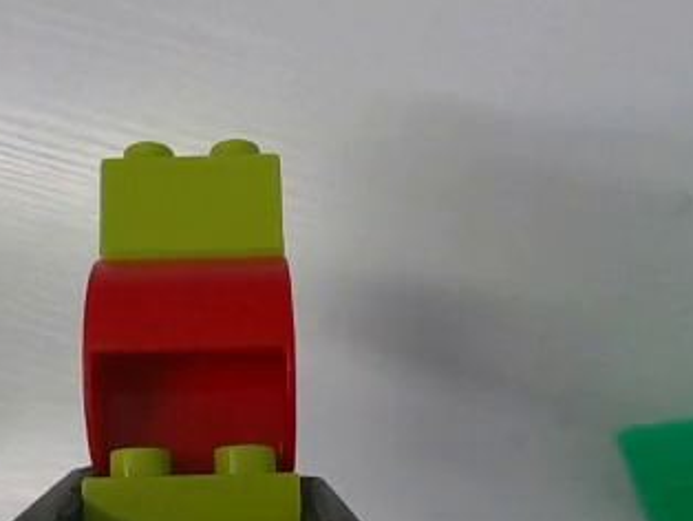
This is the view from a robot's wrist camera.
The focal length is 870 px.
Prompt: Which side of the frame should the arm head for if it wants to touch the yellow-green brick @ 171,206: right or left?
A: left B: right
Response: A: left

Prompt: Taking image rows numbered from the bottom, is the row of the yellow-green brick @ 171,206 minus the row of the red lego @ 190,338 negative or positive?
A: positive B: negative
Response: A: positive

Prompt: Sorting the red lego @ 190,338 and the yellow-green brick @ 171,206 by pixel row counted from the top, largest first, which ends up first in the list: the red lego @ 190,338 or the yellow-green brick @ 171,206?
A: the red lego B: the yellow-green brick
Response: A: the red lego

